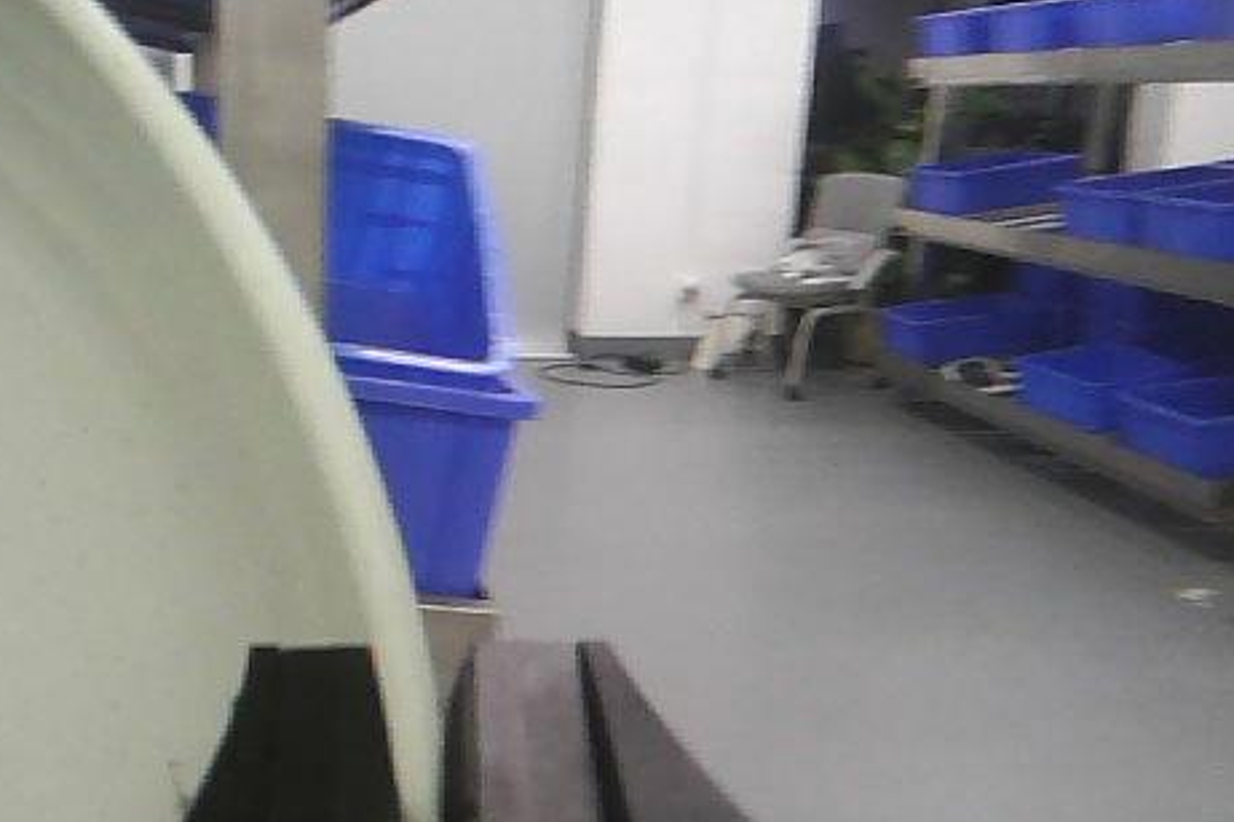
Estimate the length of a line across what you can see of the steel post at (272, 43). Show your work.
Actual size ~ 6.4 cm
Edge pixels: (214, 42), (327, 44)
Apparent size = sqrt((327 - 214)**2 + (44 - 42)**2) = 113 px
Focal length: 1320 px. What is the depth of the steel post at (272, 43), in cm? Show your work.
Depth = focal length * actual size / apparent size = 1320 * 6.4 / 113 = 74.8 cm
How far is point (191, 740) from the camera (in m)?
0.132
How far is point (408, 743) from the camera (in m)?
0.095
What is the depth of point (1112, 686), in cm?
233.3
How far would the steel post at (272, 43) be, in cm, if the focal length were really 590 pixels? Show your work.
Depth = focal length * actual size / apparent size = 590 * 6.4 / 113 = 33.4 cm
